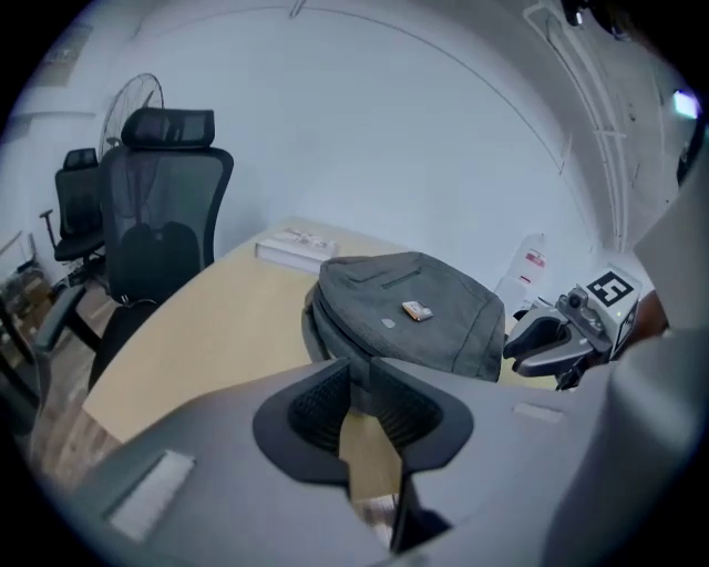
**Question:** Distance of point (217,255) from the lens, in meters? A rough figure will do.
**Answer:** It's roughly 0.94 m from the lens.

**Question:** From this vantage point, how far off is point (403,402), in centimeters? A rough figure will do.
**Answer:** Its depth is about 7 cm.

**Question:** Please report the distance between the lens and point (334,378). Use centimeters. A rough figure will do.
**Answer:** The camera is 8 cm from point (334,378).

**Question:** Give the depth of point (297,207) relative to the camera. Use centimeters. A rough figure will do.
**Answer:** About 87 cm.

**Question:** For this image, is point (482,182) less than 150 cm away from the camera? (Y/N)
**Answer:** Y.

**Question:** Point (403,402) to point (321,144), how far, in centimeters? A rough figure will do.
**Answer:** My estimate is 103 cm.

